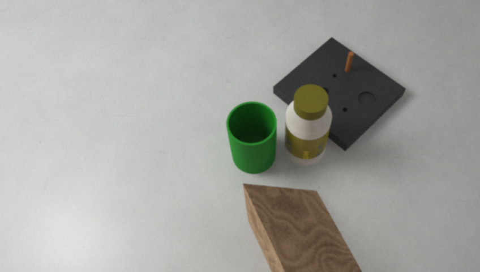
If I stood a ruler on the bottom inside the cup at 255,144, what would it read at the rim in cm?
6 centimetres
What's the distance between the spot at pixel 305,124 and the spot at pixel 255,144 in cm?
5 centimetres
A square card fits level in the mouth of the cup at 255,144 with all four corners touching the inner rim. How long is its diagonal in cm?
4 centimetres
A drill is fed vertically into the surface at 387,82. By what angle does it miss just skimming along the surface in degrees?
90°
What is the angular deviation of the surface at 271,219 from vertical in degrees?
38°
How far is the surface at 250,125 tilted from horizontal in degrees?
89°
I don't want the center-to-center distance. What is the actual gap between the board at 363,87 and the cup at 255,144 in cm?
5 centimetres
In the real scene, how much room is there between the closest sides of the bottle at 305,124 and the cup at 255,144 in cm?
1 centimetre
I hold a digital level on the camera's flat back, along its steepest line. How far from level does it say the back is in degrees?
29°
